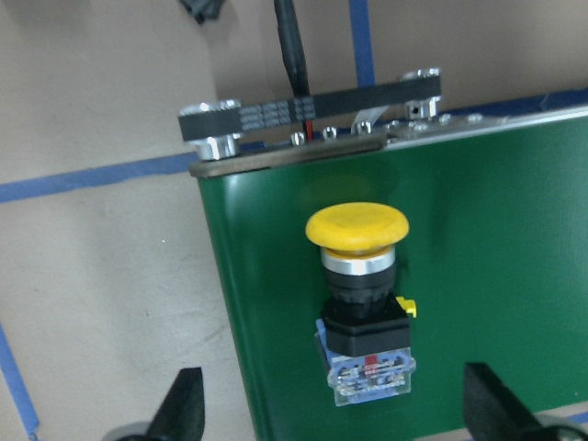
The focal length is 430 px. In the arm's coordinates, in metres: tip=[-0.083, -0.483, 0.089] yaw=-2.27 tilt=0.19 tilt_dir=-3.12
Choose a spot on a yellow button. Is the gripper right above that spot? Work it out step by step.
Yellow button: at (354, 227)
Where the gripper would land: (318, 342)
Offset right in the image ≈ 0.013 m
Offset up in the image ≈ 0.053 m
Image right, in the arm's axes = (cos(yaw), sin(yaw)) = (cos(-2.27), sin(-2.27)) = (-0.644, -0.765)
Image up, in the arm's axes = (-sin(yaw), cos(yaw)) = (0.765, -0.644)
Move = offset right · image right + offset up · image up = 0.013 · (-0.644, -0.765) + 0.053 · (0.765, -0.644) = (0.032, -0.044) m
Target = tip + move = (-0.083, -0.483) + (0.032, -0.044) = (-0.051, -0.527) m
Distance to move = √(0.032² + (-0.044)²) = 0.054 m
Lined up (within 0.02 m)? 0.054 ≥ 0.02, so no
